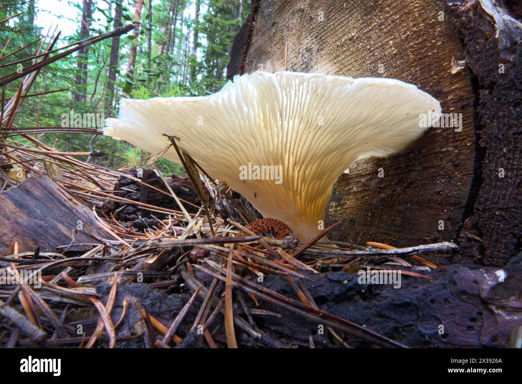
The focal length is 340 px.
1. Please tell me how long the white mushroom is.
111 millimeters.
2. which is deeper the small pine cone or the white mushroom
The small pine cone.
